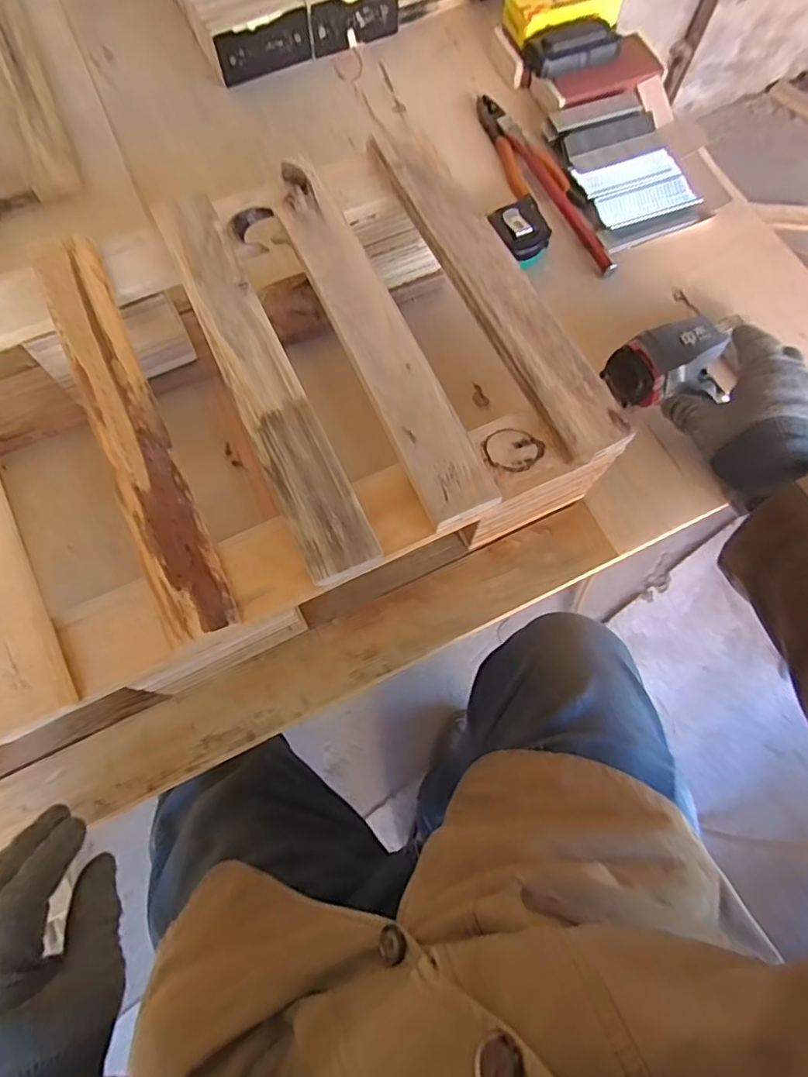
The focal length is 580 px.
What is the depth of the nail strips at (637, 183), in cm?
64.7
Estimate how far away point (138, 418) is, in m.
0.404
